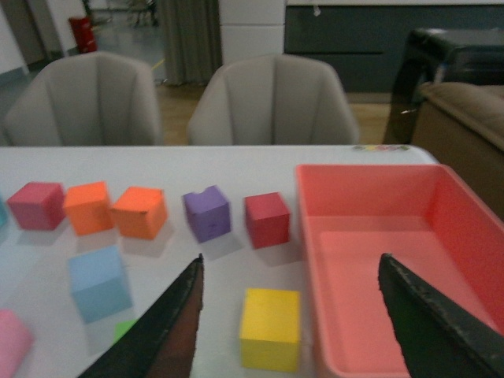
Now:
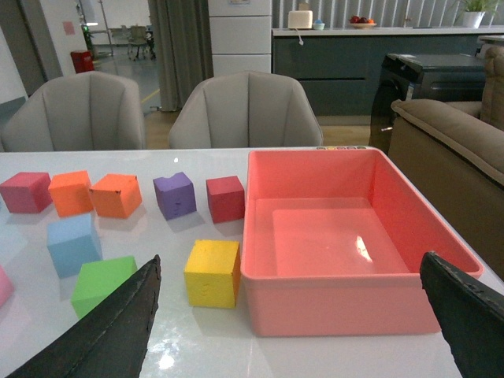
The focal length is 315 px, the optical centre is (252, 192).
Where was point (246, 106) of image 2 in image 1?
[272, 94]
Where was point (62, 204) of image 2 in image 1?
[79, 221]
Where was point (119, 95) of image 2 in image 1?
[131, 81]
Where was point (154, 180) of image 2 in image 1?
[184, 196]
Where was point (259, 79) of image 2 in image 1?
[286, 64]
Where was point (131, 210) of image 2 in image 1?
[157, 229]
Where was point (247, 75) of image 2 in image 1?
[273, 60]
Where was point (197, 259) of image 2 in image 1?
[253, 319]
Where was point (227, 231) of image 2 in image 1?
[270, 259]
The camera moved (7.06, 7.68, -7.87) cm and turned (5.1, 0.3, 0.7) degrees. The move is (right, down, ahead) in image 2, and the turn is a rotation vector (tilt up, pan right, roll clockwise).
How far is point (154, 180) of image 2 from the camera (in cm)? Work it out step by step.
Match in image 1: (184, 196)
Lens distortion: small
With the camera's turn undone = (184, 196) rotated by (-5.1, -0.3, -0.7) degrees = (182, 225)
Disparity in y = 225 - 180 = 45 px
Pixels from centre = 225 - 192 = 33 px
Depth = (focal length · move down - pixels from centre · move ahead) / disparity = (315 · 7.68 - 33 · (-7.87)) / 45 = (2419.2 - (-259.71)) / 45 = 2678.91 / 45 = 59.5 cm
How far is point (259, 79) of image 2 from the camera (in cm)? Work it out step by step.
Match in image 1: (286, 64)
Lens distortion: small
With the camera's turn undone = (286, 64) rotated by (-5.1, -0.3, -0.7) degrees = (282, 95)
Disparity in x = 282 - 259 = 23 px
Pixels from centre = 282 - 252 = 30 px
Depth = (focal length · move right - pixels from centre · move ahead) / disparity = (315 · 7.06 - 30 · (-7.87)) / 23 = (2223.9 - (-236.1)) / 23 = 2460 / 23 = 107.0 cm
